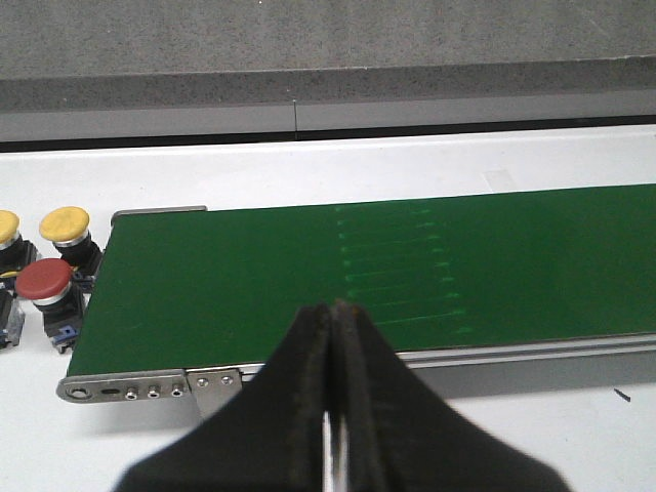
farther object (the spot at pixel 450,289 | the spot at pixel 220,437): spot at pixel 450,289
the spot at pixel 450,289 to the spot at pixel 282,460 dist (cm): 32.2
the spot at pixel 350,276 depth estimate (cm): 37.8
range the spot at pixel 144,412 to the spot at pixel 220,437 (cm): 35.1
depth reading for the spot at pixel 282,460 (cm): 6.1
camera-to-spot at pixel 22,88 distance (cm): 54.2
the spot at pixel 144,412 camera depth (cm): 37.5
